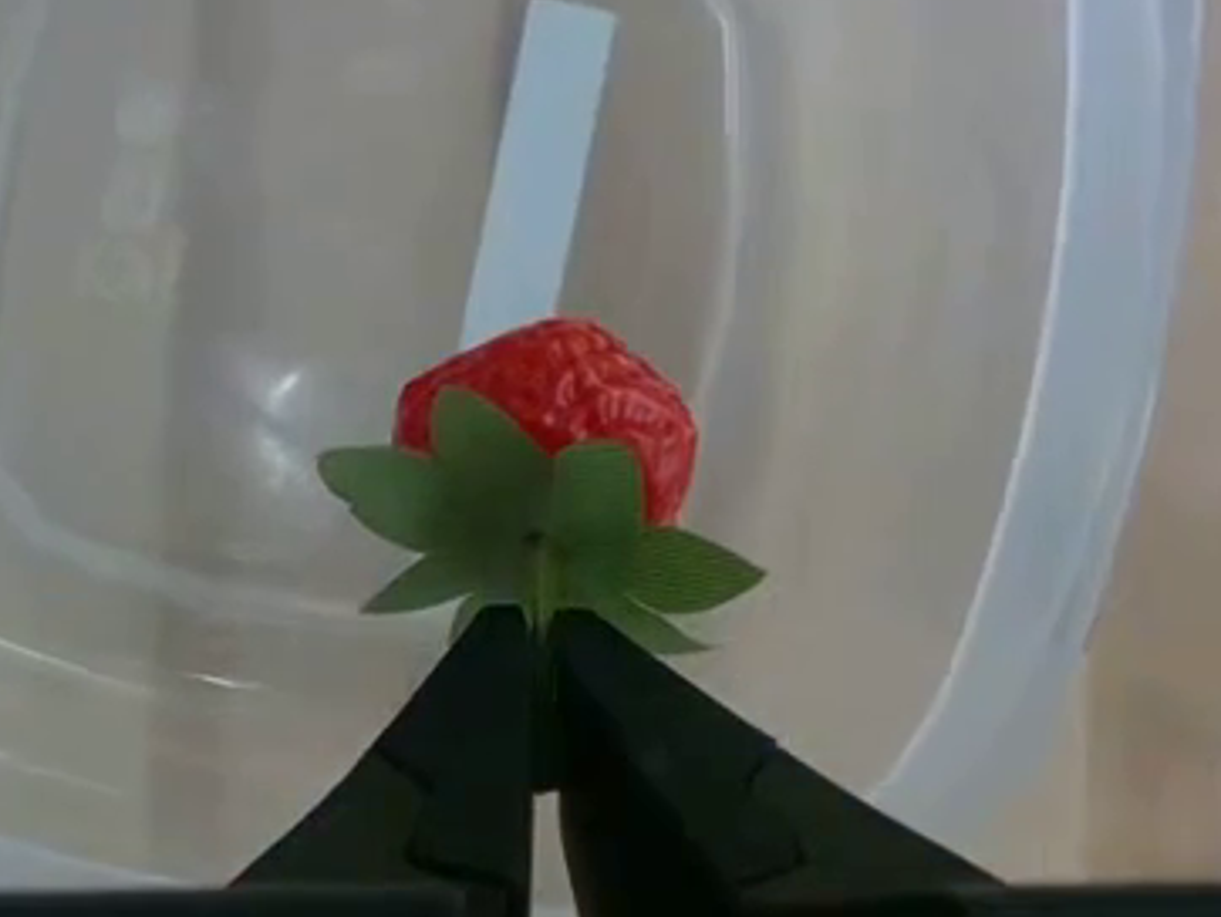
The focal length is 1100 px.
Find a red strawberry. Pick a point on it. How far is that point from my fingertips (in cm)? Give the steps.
Where the fingertips would meet: at (565, 658), depth ≈ 10.9 cm
Red strawberry: at (551, 402), depth ≈ 11.9 cm
Ahead = object depth - fingertip depth = 11.9 - 10.9 = 1.0 cm
Right of the fingertips ≈ 0.0 cm
Down from the fingertips ≈ -2.6 cm
Distance = √(ahead² + right² + down²) = √(1.0² + 0.0² + (-2.6)²) = 2.8 cm
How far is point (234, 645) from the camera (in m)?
0.154
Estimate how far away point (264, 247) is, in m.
0.156
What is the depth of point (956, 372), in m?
0.156
